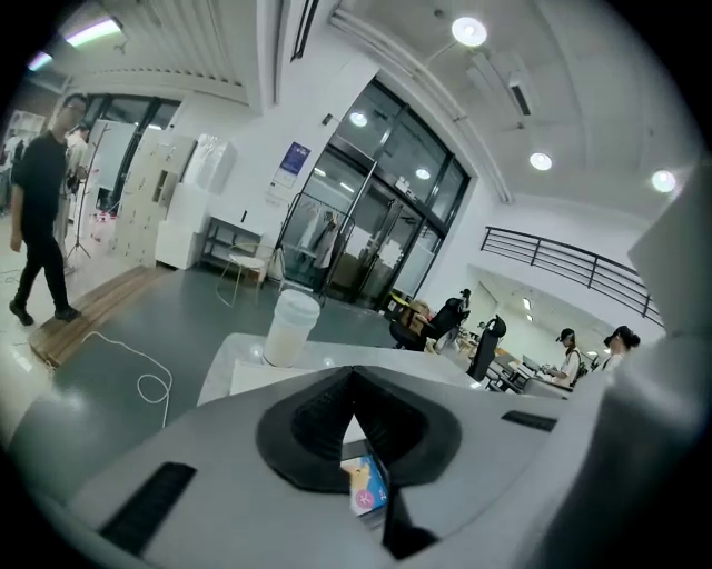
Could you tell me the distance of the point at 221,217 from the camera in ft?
5.95

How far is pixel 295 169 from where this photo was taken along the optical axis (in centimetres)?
204.4

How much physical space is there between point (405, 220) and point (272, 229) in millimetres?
2575

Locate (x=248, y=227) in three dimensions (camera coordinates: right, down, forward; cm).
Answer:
(-139.1, -79.4, 204.0)

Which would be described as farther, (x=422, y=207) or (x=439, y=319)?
(x=422, y=207)

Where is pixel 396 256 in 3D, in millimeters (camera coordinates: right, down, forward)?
(995, -624, 3529)

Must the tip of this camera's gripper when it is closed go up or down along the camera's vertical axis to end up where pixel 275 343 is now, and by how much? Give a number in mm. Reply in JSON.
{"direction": "down", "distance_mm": 65}

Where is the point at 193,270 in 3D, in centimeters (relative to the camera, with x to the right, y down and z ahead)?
(-196.1, -18.1, 164.7)

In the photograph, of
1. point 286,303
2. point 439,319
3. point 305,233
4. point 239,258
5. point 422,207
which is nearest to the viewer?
point 286,303

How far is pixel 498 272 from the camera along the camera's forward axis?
11.185 ft

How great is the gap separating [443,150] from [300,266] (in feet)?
13.83

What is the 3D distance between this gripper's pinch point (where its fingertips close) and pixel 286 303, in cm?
22.2

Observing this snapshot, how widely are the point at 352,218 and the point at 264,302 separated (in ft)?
6.39

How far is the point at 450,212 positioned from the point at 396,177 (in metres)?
1.82

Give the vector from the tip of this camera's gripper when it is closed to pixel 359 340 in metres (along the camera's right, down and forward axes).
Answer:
(0.124, 0.724, 2.168)

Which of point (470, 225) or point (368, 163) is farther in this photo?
point (470, 225)

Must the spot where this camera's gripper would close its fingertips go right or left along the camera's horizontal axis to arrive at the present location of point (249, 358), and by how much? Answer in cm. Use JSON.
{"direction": "left", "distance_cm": 23.5}

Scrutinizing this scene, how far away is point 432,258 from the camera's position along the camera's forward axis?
3976 mm

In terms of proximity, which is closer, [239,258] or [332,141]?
[239,258]

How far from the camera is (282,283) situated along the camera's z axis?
240.4 cm

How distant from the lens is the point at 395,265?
11.817 feet

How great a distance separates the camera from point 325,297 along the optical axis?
9.770 feet

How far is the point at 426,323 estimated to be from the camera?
1.60 metres

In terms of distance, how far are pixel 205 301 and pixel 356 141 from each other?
326.6cm

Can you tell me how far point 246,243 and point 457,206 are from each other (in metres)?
4.67

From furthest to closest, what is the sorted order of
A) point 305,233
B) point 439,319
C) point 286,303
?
1. point 305,233
2. point 439,319
3. point 286,303

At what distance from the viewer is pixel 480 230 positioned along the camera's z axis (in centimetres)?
386.1
